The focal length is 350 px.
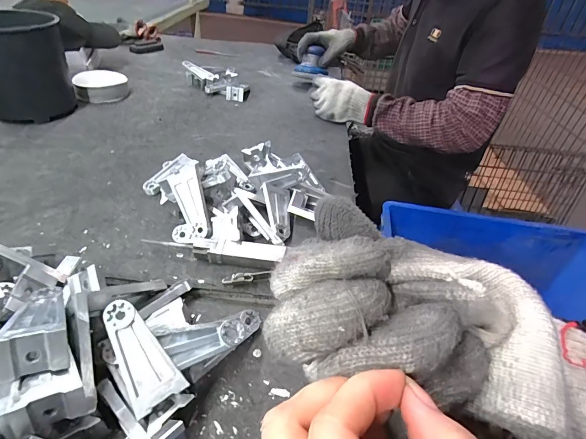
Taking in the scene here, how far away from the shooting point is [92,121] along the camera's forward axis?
2.468ft

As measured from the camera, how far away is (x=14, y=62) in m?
0.648

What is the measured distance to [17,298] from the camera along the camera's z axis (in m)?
0.310

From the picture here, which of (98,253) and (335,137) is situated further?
(335,137)

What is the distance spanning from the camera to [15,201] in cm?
52.2

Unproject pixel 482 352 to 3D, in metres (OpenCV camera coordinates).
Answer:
(0.084, 0.059, 0.156)

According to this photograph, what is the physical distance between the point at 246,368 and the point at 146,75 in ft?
3.049

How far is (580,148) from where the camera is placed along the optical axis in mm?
1595

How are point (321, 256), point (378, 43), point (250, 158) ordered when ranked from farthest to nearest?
point (378, 43) > point (250, 158) > point (321, 256)

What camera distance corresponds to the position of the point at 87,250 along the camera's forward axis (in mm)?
452

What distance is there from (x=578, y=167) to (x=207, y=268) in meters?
1.816

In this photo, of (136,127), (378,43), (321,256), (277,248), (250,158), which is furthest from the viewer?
(378,43)

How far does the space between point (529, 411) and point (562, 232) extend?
0.934 metres

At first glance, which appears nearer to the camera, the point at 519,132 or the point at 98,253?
the point at 98,253

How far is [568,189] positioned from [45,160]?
6.617 feet

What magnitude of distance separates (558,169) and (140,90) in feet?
5.609

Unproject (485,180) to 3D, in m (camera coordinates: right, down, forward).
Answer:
(0.891, -0.179, 1.630)

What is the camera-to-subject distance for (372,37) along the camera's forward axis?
3.359 feet

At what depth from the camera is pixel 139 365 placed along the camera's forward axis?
293 millimetres

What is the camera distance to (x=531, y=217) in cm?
173.0

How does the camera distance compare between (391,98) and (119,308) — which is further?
(391,98)

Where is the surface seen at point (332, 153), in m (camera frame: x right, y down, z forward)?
(0.081, -0.135, 0.718)

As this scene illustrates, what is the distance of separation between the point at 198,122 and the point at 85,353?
0.602 metres
